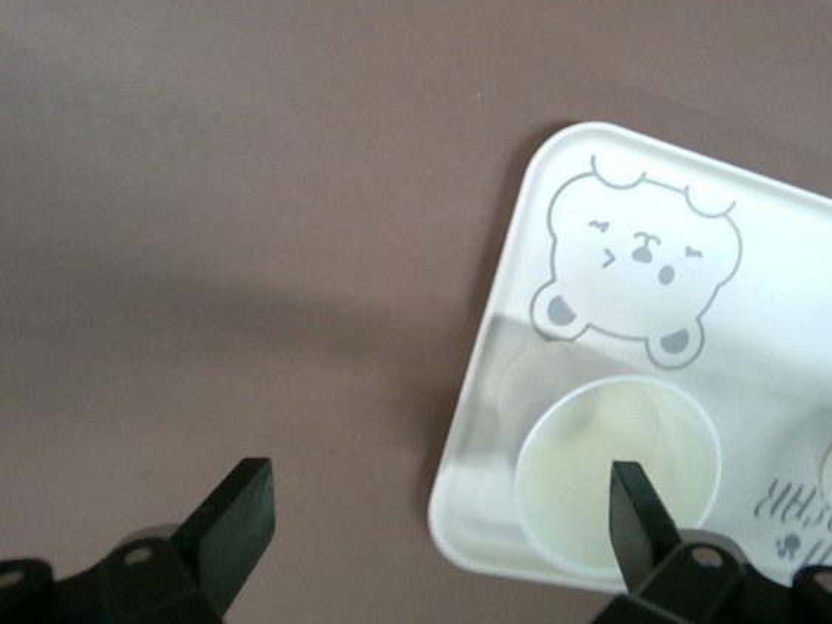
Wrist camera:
How far ahead of the fingertips is the tray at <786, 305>, measured along the gripper's pointing direction? Tell me briefly.
Approx. 5.2 inches.
How far ahead of the fingertips is the cup at <618, 417>, measured along the gripper's pointing direction? Tell me briefly.
Approx. 4.7 inches.
Tell me the sideways offset of the tray relative to the end effector. Tell me briefly.
Maybe 6.6 inches right.
Could you work out how far sideways the hand has to go to line up with the cup at <618, 417>? Tell me briefly.
It comes to 3.2 inches right.
Quick one: in the hand's frame, is the tray up or down from the tool line, and how far? Tell me briefly.
Go 1.4 inches up.
